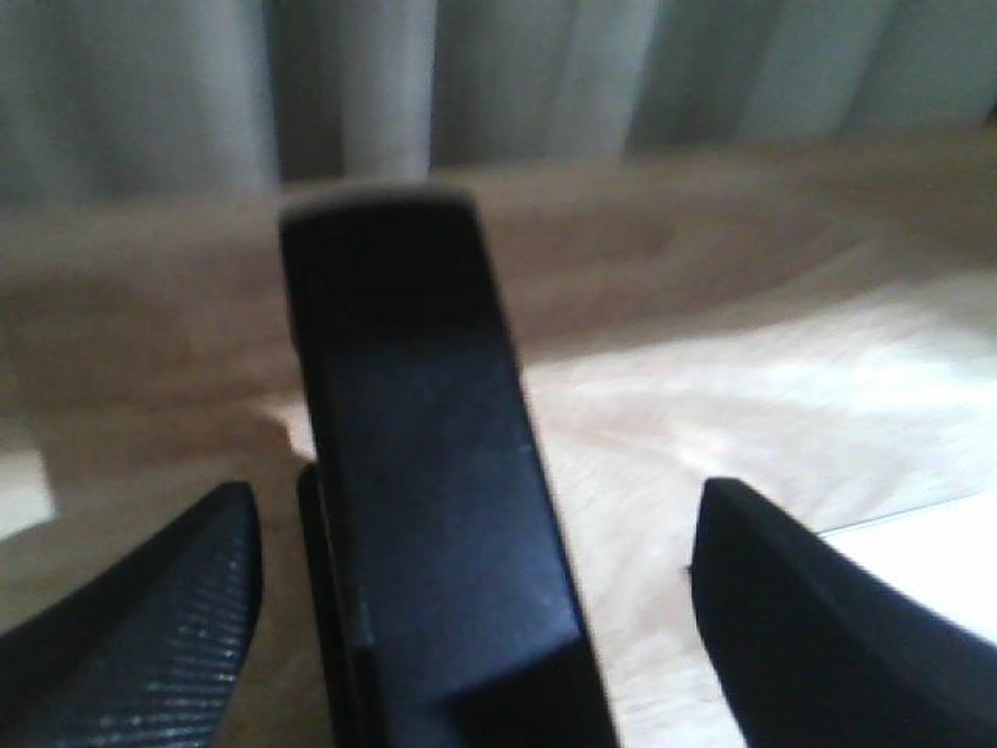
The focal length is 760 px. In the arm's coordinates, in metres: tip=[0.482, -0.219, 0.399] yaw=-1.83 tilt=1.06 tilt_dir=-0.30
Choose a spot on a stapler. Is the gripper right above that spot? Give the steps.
Stapler: at (413, 469)
Where the gripper would land: (478, 549)
Error right in the image ~ -0.011 m
Error up in the image ~ 0.011 m
Image right, in the arm's axes = (cos(yaw), sin(yaw)) = (cos(-1.83), sin(-1.83)) = (-0.256, -0.967)
Image up, in the arm's axes = (-sin(yaw), cos(yaw)) = (0.967, -0.256)
Move = error right * image right + error up * image up = -0.011 * (-0.256, -0.967) + 0.011 * (0.967, -0.256) = (0.013, 0.008) m
New position = tip + move = (0.482, -0.219) + (0.013, 0.008) = (0.495, -0.211) m
Length of the move = sqrt(0.013**2 + 0.008**2) = 0.015 m
Lined up (within 0.02 m)? 0.015 < 0.02, so yes
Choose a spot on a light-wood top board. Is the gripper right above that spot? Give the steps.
Light-wood top board: at (701, 391)
Where the gripper would land: (478, 549)
Error right in the image ~ 0.075 m
Error up in the image ~ 0.082 m
Image right, in the arm's axes = (cos(yaw), sin(yaw)) = (cos(-1.83), sin(-1.83)) = (-0.256, -0.967)
Image up, in the arm's axes = (-sin(yaw), cos(yaw)) = (0.967, -0.256)
Move = error right * image right + error up * image up = 0.075 * (-0.256, -0.967) + 0.082 * (0.967, -0.256) = (0.060, -0.094) m
New position = tip + move = (0.482, -0.219) + (0.060, -0.094) = (0.542, -0.313) m
Length of the move = sqrt(0.060**2 + (-0.094)**2) = 0.112 m
Lined up (within 0.02 m)? 0.112 >= 0.02, so no
